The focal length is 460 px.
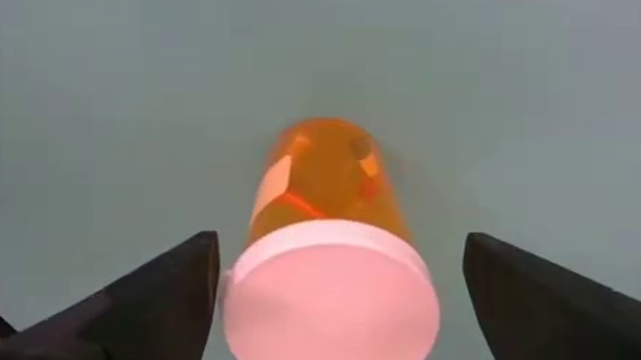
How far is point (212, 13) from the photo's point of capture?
121mm

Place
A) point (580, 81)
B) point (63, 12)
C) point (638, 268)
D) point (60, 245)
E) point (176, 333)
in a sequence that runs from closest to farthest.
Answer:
point (176, 333)
point (63, 12)
point (580, 81)
point (60, 245)
point (638, 268)

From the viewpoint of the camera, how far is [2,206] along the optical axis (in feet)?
0.491

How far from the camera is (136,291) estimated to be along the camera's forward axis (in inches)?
2.83

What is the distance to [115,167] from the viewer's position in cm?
14.5

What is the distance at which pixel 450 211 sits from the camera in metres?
0.162

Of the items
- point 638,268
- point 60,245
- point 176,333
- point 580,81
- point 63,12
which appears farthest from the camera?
point 638,268

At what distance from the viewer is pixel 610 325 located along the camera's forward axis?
0.065 m

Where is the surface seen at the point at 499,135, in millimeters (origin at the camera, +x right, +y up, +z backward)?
(57, 14, -147)

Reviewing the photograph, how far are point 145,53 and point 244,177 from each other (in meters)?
0.049

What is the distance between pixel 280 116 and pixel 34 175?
82 mm

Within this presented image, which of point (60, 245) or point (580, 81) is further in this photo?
point (60, 245)

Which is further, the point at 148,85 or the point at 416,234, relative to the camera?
the point at 416,234

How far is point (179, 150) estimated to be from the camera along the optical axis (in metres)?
0.143

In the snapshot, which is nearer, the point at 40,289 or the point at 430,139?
the point at 430,139

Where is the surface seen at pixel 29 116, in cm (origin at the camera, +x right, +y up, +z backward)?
(-8.8, 1.9, -13.3)

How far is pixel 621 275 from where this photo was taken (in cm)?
18.4

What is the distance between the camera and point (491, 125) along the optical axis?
0.145 metres

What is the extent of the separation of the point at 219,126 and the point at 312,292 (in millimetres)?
71

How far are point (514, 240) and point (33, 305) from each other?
186 mm

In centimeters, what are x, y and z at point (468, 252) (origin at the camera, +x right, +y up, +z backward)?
(3.4, -1.7, -10.6)

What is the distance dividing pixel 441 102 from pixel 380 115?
1.9 cm

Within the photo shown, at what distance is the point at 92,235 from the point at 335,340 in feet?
0.354
